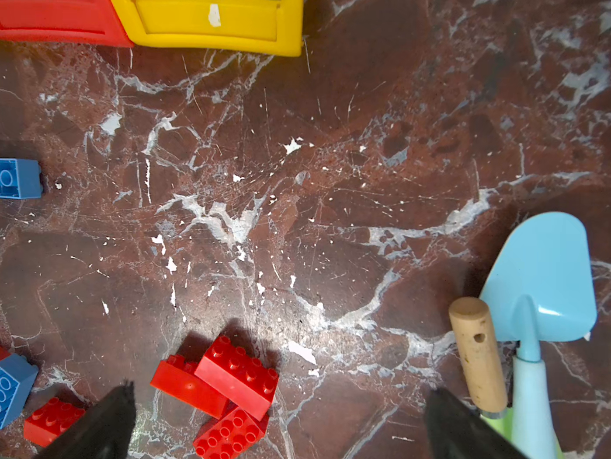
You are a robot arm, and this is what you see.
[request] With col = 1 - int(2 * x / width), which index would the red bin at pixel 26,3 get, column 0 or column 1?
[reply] column 1
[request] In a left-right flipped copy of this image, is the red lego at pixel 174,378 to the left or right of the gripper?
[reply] right
